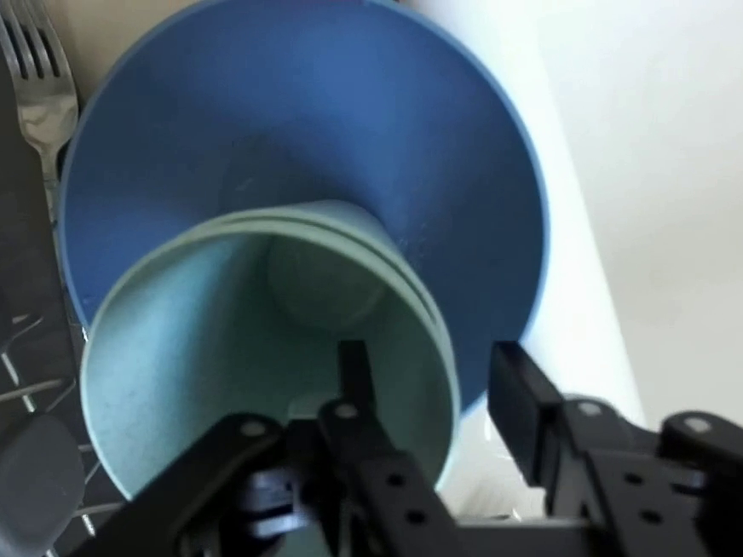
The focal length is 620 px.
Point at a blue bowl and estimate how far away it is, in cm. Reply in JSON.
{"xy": [277, 103], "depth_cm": 24.5}
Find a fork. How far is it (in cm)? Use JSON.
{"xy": [35, 56], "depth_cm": 25.2}
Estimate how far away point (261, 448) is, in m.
0.11
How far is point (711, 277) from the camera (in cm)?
43.8
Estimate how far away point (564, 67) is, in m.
0.40
